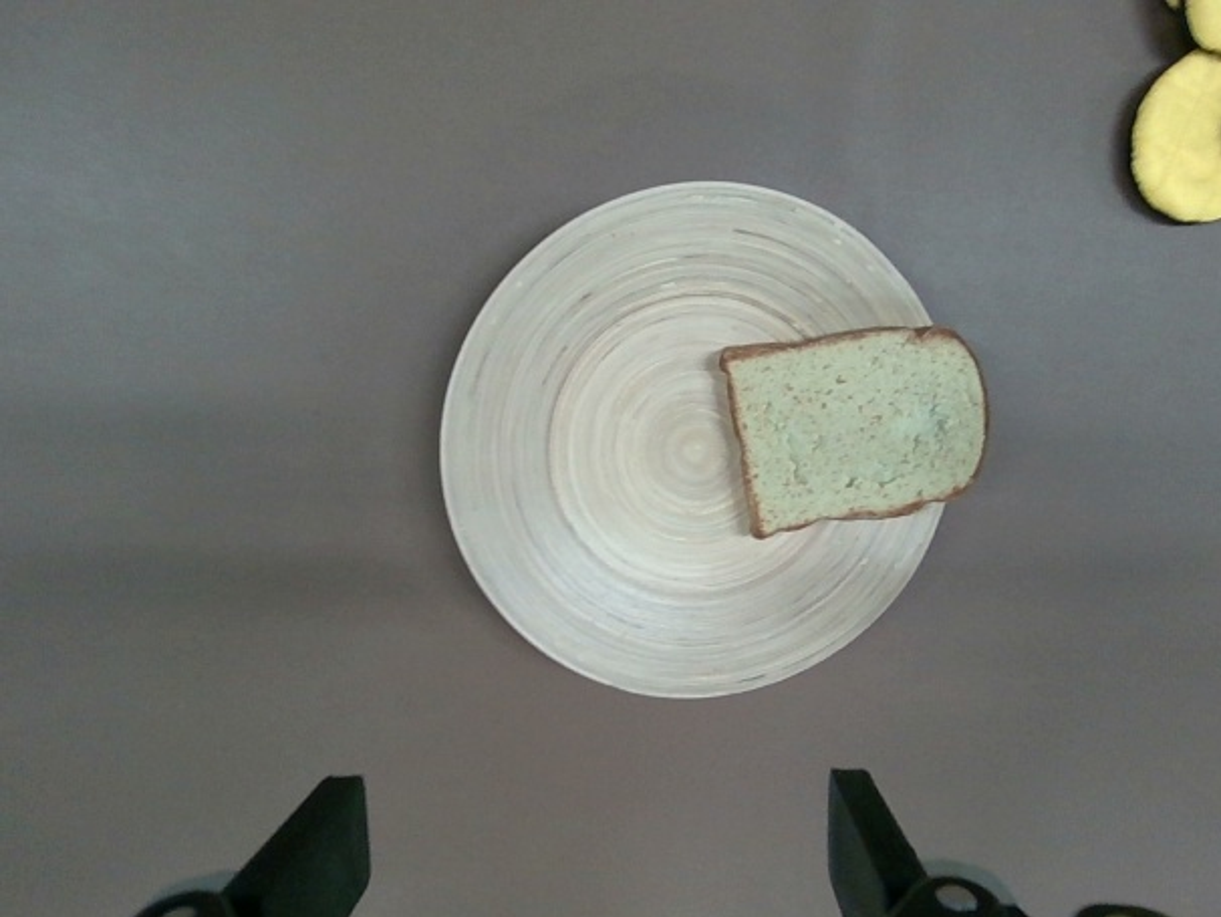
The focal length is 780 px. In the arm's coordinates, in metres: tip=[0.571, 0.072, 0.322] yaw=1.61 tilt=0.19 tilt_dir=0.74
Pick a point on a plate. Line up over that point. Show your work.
Plate: pixel (593, 492)
Where the gripper would land: (569, 478)
Offset right in the image ≈ 0.014 m
Offset up in the image ≈ -0.011 m
Image right, in the arm's axes = (cos(yaw), sin(yaw)) = (cos(1.61), sin(1.61)) = (-0.039, 0.999)
Image up, in the arm's axes = (-sin(yaw), cos(yaw)) = (-0.999, -0.039)
Move = offset right × image right + offset up × image up = 0.014 × (-0.039, 0.999) + (-0.011) × (-0.999, -0.039) = (0.010, 0.014) m
Goal = tip + move = (0.571, 0.072) + (0.010, 0.014) = (0.581, 0.086) m
Length of the move = √(0.010² + 0.014²) = 0.017 m
Lined up before the move (within 0.02 m)? 0.017 < 0.02, so yes
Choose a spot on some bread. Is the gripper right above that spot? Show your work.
Bread: pixel (857, 424)
Where the gripper would land: (569, 478)
Offset right in the image ≈ 0.166 m
Offset up in the image ≈ 0.031 m
Image right, in the arm's axes = (cos(yaw), sin(yaw)) = (cos(1.61), sin(1.61)) = (-0.039, 0.999)
Image up, in the arm's axes = (-sin(yaw), cos(yaw)) = (-0.999, -0.039)
Move = offset right × image right + offset up × image up = 0.166 × (-0.039, 0.999) + 0.031 × (-0.999, -0.039) = (-0.037, 0.165) m
Goal = tip + move = (0.571, 0.072) + (-0.037, 0.165) = (0.534, 0.237) m
Length of the move = √((-0.037)² + 0.165²) = 0.169 m
Lined up (within 0.02 m)? 0.169 ≥ 0.02, so no
